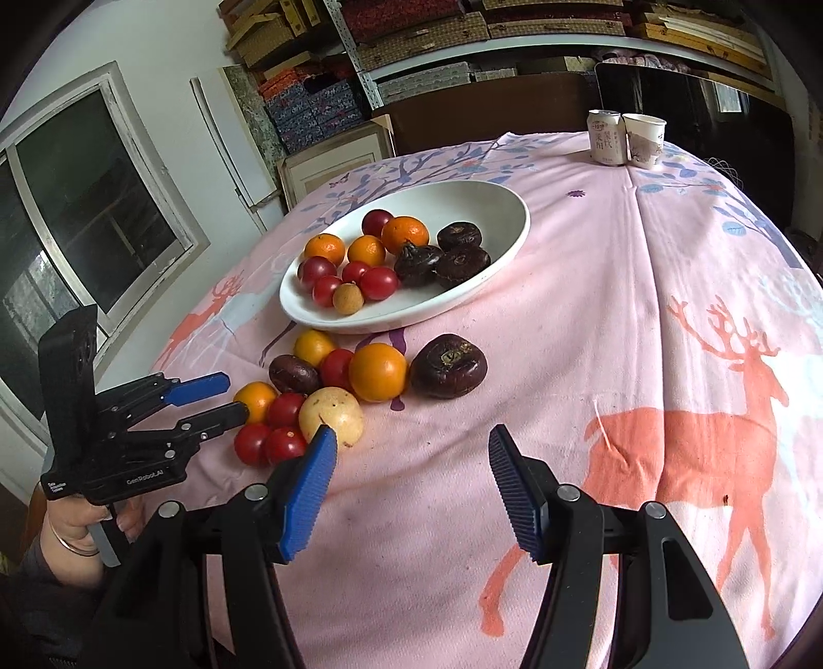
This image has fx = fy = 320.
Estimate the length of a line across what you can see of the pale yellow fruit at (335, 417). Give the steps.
Real span ≈ 4.2 cm
Edges: (299, 410), (365, 424)
Span in the image = √((365 − 299)² + (424 − 410)²) = 67 px
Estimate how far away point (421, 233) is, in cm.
28.0
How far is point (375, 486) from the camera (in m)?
0.17
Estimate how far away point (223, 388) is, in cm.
23.6
